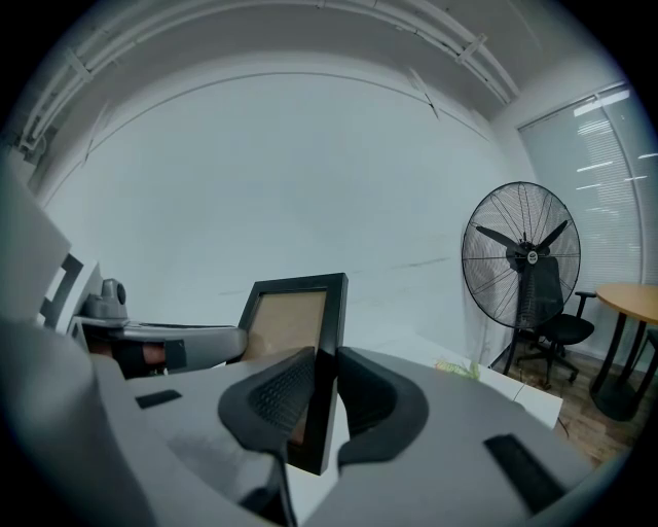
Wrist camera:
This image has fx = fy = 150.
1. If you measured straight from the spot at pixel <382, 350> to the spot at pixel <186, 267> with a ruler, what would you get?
about 29.4 in
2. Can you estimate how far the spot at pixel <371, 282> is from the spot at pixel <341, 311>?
about 17.6 in
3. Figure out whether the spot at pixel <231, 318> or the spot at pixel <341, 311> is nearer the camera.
the spot at pixel <341, 311>
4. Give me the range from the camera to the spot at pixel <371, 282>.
about 21.4 in
